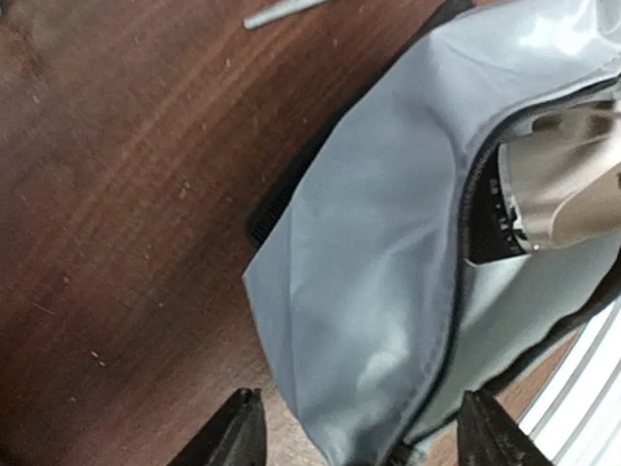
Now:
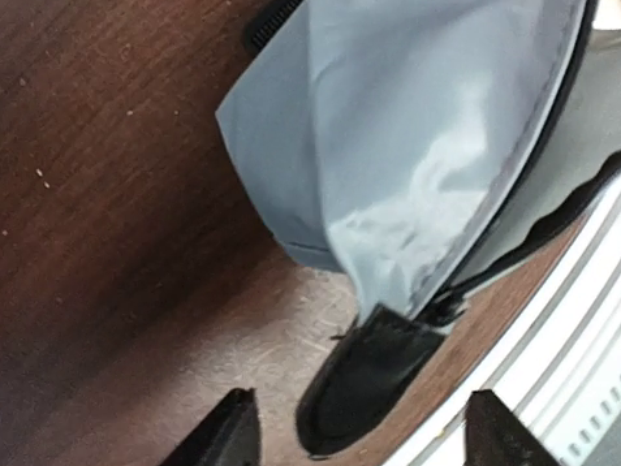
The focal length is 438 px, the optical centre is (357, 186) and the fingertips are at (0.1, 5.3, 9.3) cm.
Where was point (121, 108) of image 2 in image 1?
[153, 301]
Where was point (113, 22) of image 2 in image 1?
[133, 226]
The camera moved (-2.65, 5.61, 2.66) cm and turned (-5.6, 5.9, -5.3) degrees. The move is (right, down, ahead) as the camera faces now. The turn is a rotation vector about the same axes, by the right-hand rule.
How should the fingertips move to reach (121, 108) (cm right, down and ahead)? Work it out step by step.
In image 1: (153, 301)
Lens distortion: too large to triangulate
Estimated depth ≈ 15.1 cm
Right of the camera ≈ -9.1 cm
Down from the camera ≈ -3.0 cm
Offset = (right, down, depth) − fingertips = (-9.1, -3.0, 15.1) − (0.1, 5.3, 9.3) = (-9.2, -8.3, 5.8) cm
Between the fingers? no
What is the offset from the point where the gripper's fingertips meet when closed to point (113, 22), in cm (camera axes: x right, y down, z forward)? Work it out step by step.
In image 1: (133, 226)
Lens distortion: too large to triangulate
Estimated depth ≈ 14.9 cm
Right of the camera ≈ -9.8 cm
Down from the camera ≈ -6.5 cm
Offset = (right, down, depth) − fingertips = (-9.8, -6.5, 14.9) − (0.1, 5.3, 9.3) = (-9.9, -11.8, 5.6) cm
Between the fingers? no
